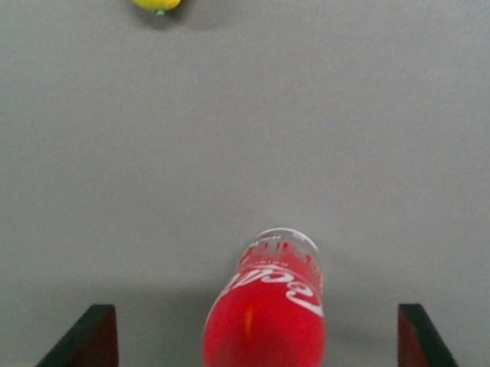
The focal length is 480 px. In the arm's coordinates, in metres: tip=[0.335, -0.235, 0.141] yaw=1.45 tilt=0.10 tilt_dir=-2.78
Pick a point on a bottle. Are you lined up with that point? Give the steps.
Bottle: at (264, 344)
Where the gripper would land: (260, 283)
Offset right in the picture ≈ 0.003 m
Offset up in the picture ≈ -0.012 m
Picture right, in the arm's axes = (cos(yaw), sin(yaw)) = (cos(1.45), sin(1.45)) = (0.121, 0.993)
Picture up, in the arm's axes = (-sin(yaw), cos(yaw)) = (-0.993, 0.121)
Move = offset right × picture right + offset up × picture up = 0.003 × (0.121, 0.993) + (-0.012) × (-0.993, 0.121) = (0.012, 0.002) m
Goal = tip + move = (0.335, -0.235) + (0.012, 0.002) = (0.347, -0.233) m
Distance to move = √(0.012² + 0.002²) = 0.012 m
Lined up (within 0.02 m)? 0.012 < 0.02, so yes
